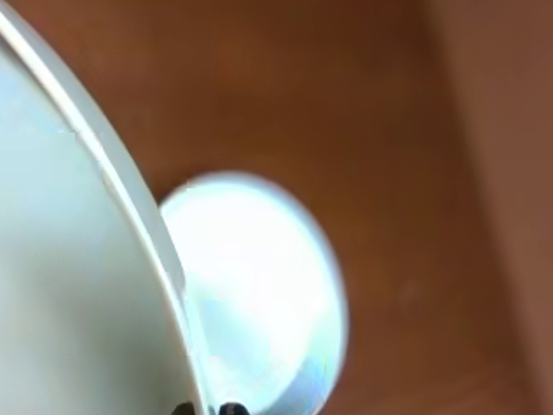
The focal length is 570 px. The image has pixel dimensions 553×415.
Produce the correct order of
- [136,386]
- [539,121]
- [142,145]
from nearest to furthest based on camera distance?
[136,386] → [142,145] → [539,121]

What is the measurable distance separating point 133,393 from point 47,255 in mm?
29

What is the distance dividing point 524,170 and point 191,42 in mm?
434

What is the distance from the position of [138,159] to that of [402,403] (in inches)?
12.53

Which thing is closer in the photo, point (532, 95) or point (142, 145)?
point (142, 145)

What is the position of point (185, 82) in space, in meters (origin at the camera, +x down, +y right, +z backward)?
(-0.099, -0.073, -0.447)

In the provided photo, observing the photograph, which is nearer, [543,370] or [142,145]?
[142,145]

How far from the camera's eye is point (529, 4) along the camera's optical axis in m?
0.681

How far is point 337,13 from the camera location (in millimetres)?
621

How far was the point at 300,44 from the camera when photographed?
1.845 feet

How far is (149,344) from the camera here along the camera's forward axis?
93mm

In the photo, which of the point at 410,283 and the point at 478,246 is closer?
the point at 410,283

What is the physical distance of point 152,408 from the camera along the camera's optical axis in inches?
3.79

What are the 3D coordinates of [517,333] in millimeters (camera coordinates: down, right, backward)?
(147, 275, -686)

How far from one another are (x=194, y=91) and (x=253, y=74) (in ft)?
0.243

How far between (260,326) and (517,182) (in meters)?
0.420

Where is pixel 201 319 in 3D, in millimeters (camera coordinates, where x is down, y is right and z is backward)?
(78, -53, -389)

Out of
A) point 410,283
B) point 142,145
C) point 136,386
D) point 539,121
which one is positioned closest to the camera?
point 136,386

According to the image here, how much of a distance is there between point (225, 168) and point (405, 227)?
0.747 feet

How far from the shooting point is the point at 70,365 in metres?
0.100

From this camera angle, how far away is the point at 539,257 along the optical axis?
686 millimetres

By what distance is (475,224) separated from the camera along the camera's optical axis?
2.270 feet

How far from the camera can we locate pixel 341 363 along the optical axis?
1.563 ft
